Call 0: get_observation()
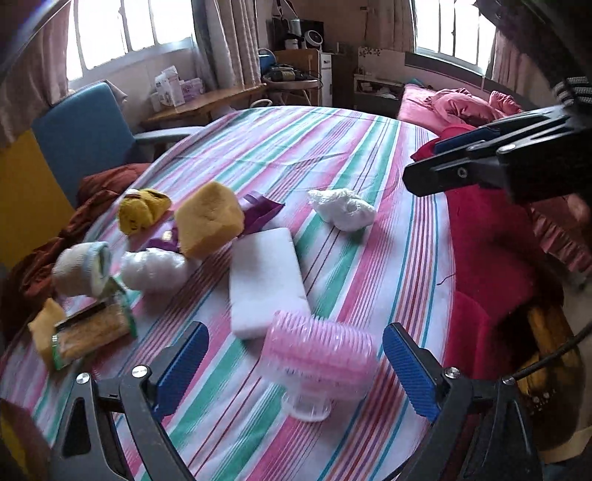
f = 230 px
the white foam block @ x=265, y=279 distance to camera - 0.18 m
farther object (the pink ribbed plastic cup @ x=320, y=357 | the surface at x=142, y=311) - The surface at x=142, y=311
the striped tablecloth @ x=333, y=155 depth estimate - 0.34 m
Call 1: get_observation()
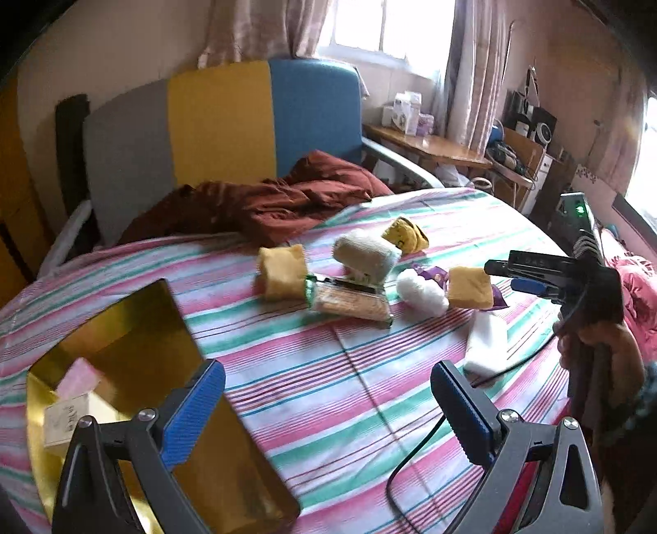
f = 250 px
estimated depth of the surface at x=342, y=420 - 0.21 m
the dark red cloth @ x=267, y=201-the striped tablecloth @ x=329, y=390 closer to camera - The striped tablecloth
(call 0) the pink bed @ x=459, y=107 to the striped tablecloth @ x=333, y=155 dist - 0.89 m
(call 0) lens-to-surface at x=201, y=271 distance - 0.21 m
